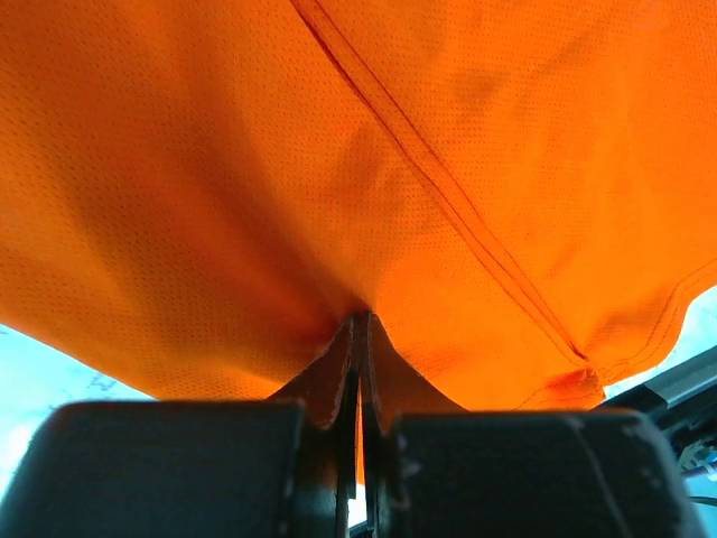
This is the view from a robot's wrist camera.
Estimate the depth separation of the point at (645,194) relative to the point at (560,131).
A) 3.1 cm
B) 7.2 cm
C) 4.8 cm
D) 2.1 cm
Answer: A)
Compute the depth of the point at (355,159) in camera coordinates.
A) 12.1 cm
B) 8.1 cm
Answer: A)
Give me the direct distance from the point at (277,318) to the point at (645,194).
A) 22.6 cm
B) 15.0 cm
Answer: B)
